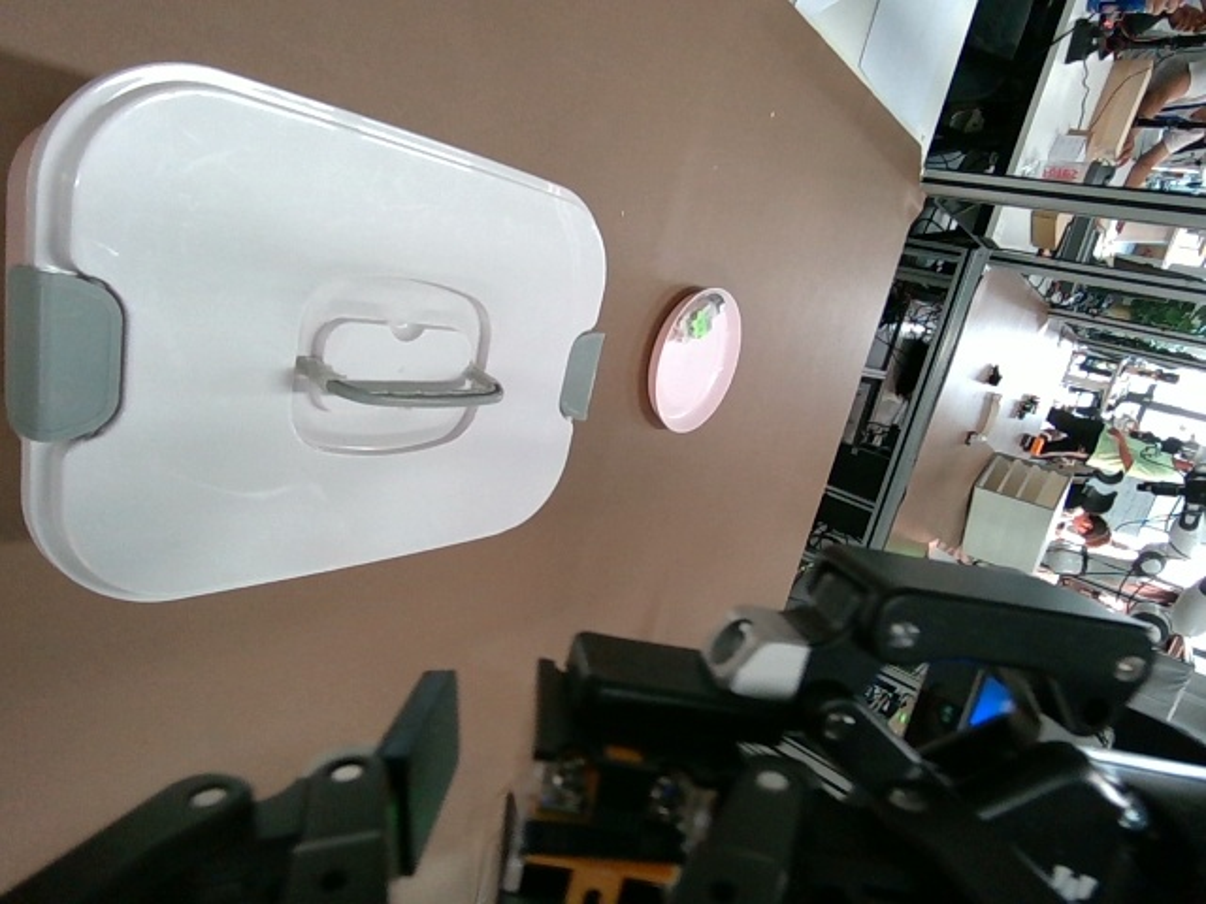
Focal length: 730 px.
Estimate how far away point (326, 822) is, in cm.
10.1
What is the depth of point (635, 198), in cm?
73.8
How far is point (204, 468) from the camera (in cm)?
33.2
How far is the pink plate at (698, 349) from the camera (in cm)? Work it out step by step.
True size ≈ 18.1 cm
Edge pixels: (670, 430), (718, 288)
Size in the image = √((718 − 670)² + (430 − 288)²) = 150 px
Distance from the camera = focal length × true size / size in the image = 730 × 18.1 / 150 = 88.1 cm
